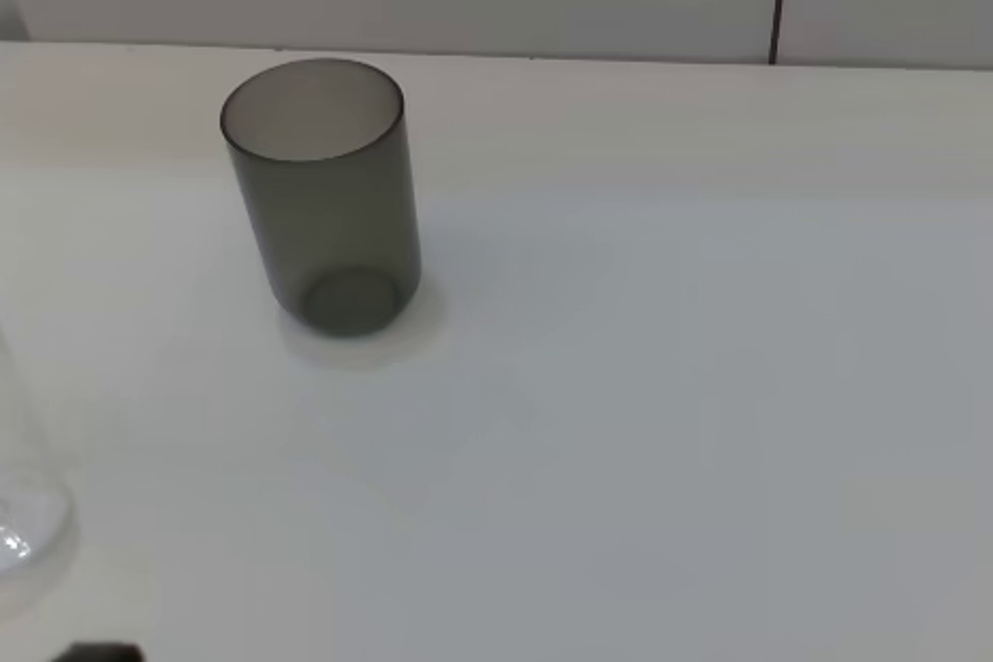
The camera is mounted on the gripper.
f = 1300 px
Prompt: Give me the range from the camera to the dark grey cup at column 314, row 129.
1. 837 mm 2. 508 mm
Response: 2

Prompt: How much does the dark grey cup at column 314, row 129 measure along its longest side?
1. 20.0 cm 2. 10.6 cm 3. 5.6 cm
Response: 2

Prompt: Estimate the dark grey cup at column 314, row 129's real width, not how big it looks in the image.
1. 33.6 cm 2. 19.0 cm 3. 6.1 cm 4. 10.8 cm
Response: 3

